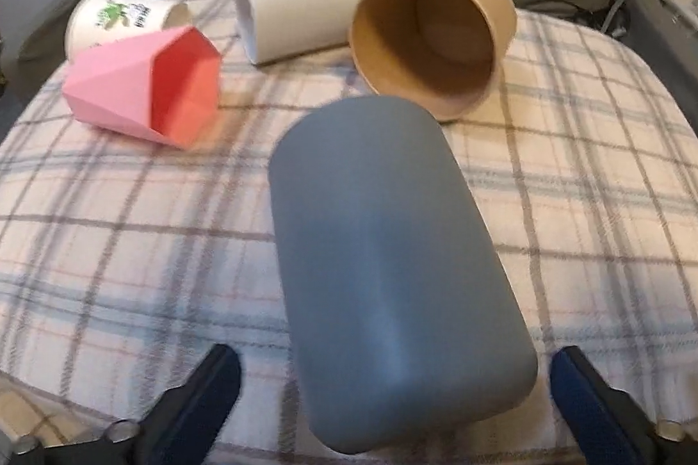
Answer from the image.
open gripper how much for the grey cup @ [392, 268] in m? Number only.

0.063

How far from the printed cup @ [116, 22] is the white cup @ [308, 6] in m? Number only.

0.135

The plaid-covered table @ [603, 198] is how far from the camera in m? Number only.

0.207

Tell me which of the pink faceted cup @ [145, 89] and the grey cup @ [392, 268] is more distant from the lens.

pink faceted cup

